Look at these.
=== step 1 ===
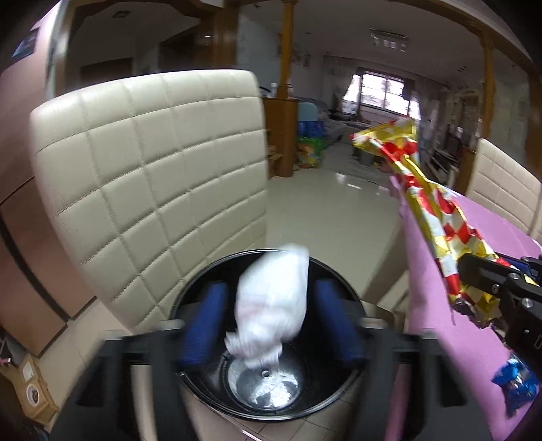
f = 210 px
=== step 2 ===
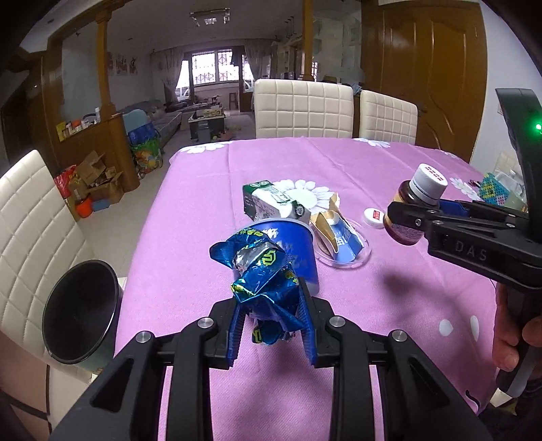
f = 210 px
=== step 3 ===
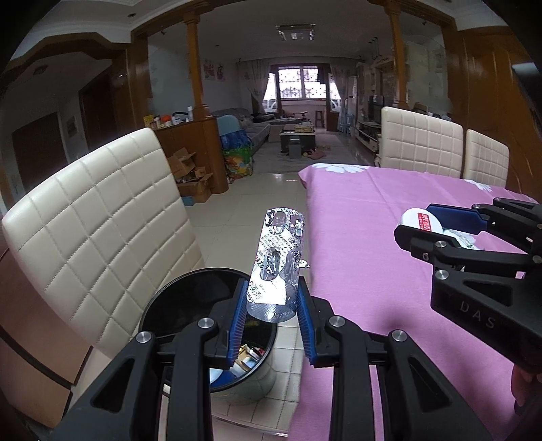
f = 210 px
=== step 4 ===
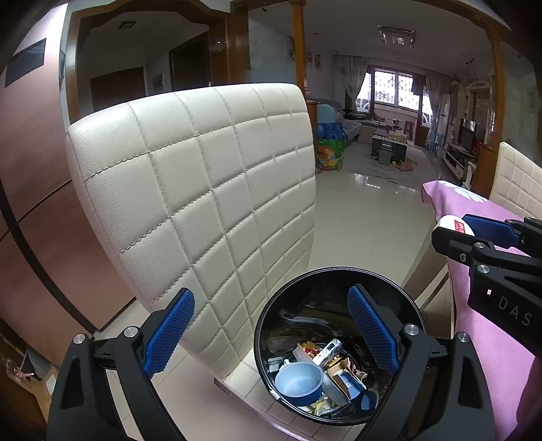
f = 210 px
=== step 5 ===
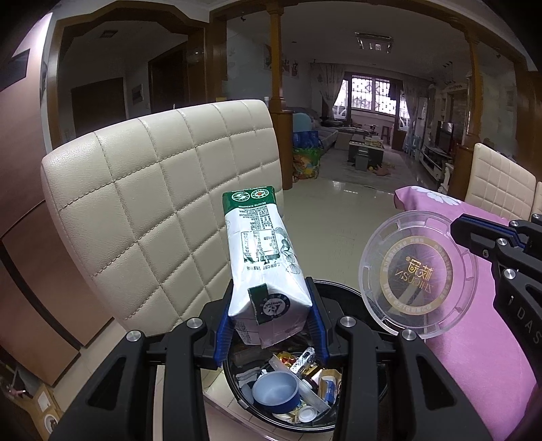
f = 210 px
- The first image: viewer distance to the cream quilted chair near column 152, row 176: 0.226 m
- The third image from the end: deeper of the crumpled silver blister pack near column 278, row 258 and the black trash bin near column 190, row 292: the black trash bin
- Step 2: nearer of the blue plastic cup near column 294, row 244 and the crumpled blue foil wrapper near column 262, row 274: the crumpled blue foil wrapper
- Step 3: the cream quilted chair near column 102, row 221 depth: 0.270 m
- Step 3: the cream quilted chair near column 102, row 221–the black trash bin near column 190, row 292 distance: 0.209 m
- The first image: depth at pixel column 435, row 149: 2.903 m
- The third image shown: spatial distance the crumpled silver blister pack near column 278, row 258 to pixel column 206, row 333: 0.058 m
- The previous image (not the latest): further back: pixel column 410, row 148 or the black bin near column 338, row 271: pixel column 410, row 148
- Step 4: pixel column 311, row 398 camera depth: 0.264 m
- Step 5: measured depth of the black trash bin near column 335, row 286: 0.294 m
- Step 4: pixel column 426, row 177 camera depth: 2.401 m
